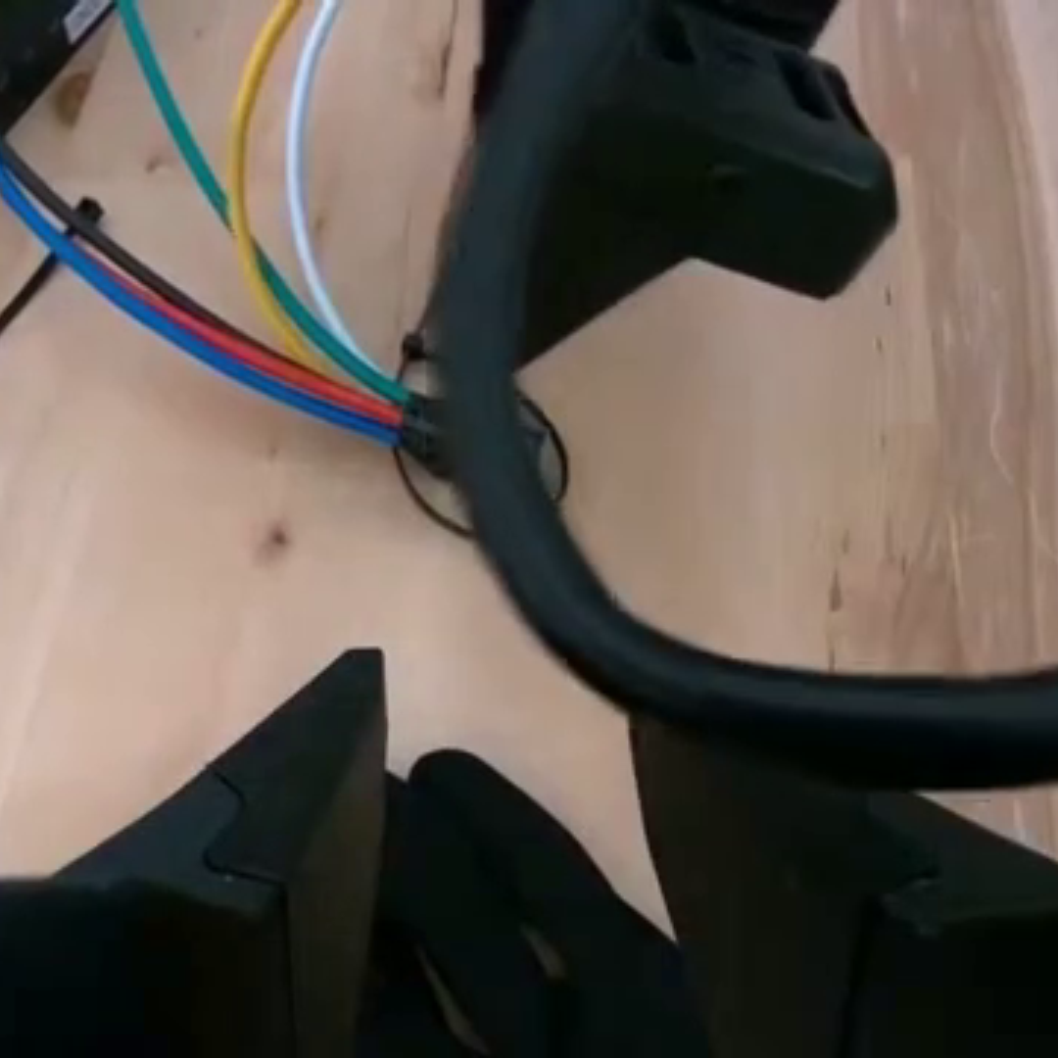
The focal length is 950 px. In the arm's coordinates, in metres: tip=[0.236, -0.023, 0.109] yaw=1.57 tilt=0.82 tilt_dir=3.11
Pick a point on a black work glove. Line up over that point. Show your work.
Black work glove: at (506, 921)
Where the gripper would land: (469, 845)
Offset right in the picture ≈ 0.007 m
Offset up in the picture ≈ -0.015 m
Picture right, in the arm's axes = (cos(yaw), sin(yaw)) = (cos(1.57), sin(1.57)) = (0.001, 1.000)
Picture up, in the arm's axes = (-sin(yaw), cos(yaw)) = (-1.000, 0.001)
Move = offset right × picture right + offset up × picture up = 0.007 × (0.001, 1.000) + (-0.015) × (-1.000, 0.001) = (0.015, 0.007) m
New position = tip + move = (0.236, -0.023) + (0.015, 0.007) = (0.251, -0.016) m
Distance to move = √(0.015² + 0.007²) = 0.017 m
Lined up already (within 0.02 m)? 0.017 < 0.02, so yes
